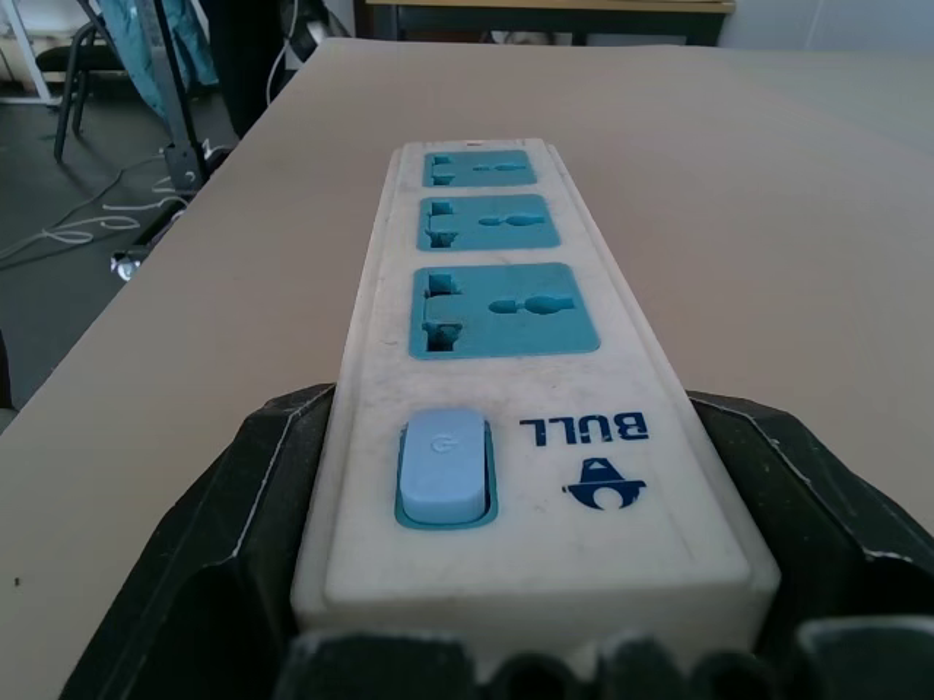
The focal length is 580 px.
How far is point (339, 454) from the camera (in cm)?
7.9
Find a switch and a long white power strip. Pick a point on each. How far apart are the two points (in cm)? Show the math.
Switch: at (442, 480), depth ≈ 7.0 cm
Long white power strip: at (527, 495), depth ≈ 7.2 cm
Gap across the image ≈ 1.1 cm
Depth gap = 7.2 - 7.0 = 0.2 cm
Straight-line distance = sqrt(gap across the image^2 + depth gap^2) = sqrt(1.1^2 + 0.2^2) = 1.1 cm
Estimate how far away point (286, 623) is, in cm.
6.4
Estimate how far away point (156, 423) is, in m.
0.14
